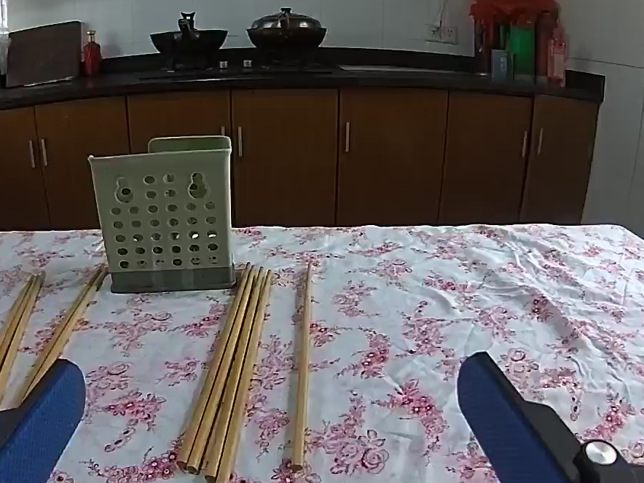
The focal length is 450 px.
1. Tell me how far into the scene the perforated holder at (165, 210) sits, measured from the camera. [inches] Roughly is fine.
around 17 in
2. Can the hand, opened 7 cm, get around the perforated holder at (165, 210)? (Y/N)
N
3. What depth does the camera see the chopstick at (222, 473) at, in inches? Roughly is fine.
around 10 in
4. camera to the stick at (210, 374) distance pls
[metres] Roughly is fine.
around 0.33 m
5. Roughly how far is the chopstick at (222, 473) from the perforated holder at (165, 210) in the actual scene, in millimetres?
around 254 mm
